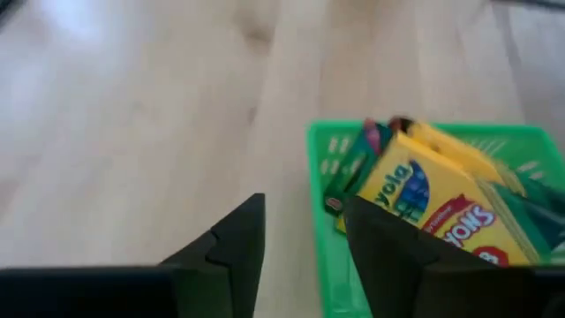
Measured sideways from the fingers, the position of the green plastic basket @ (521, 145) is 142 mm to the right.
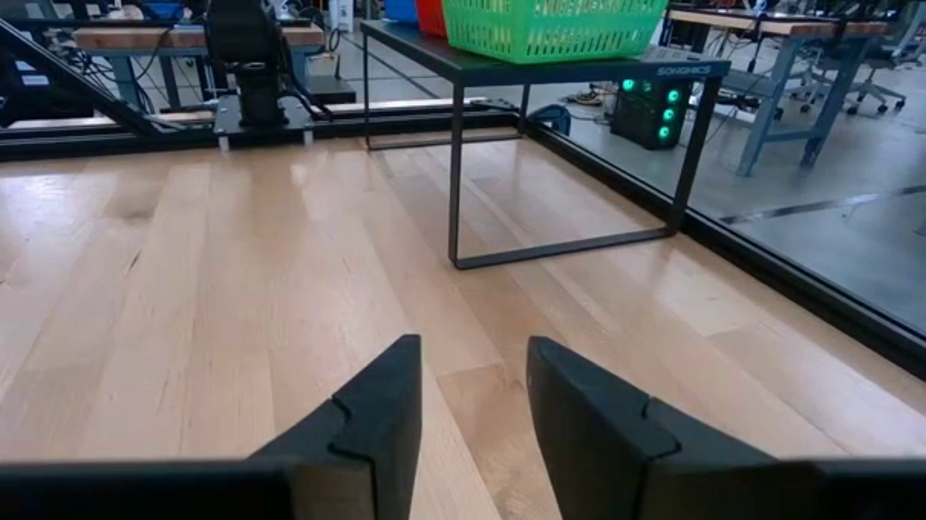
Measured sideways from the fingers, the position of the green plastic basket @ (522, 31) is 46 mm to the right.
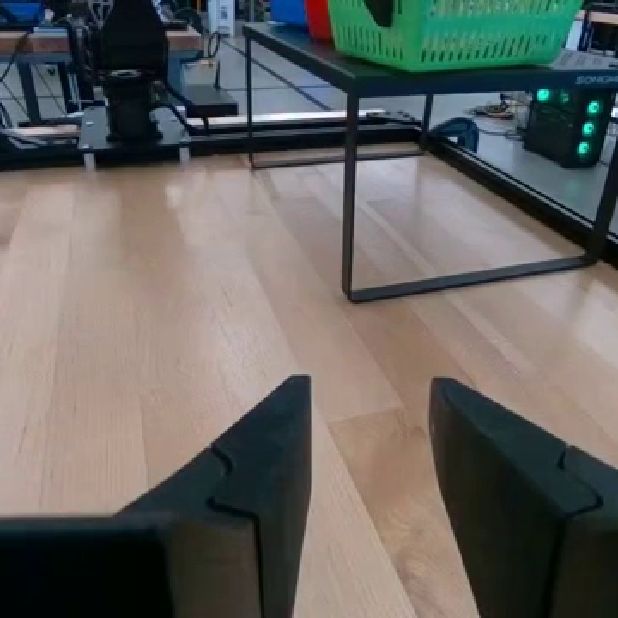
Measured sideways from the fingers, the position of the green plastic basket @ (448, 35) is 62 mm to the right.
